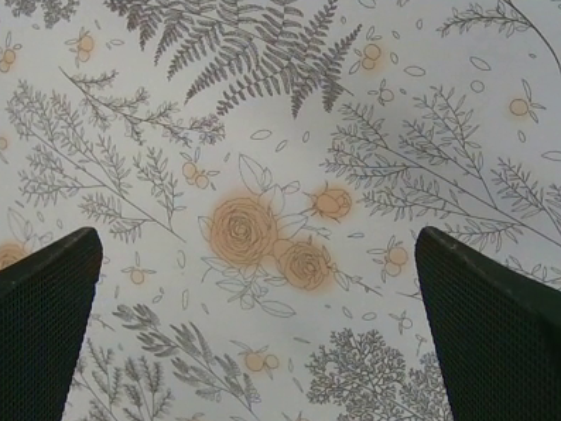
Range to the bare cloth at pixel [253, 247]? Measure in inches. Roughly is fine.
13
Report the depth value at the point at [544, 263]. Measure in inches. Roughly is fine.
11
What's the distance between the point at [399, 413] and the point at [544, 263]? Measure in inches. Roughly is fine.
4
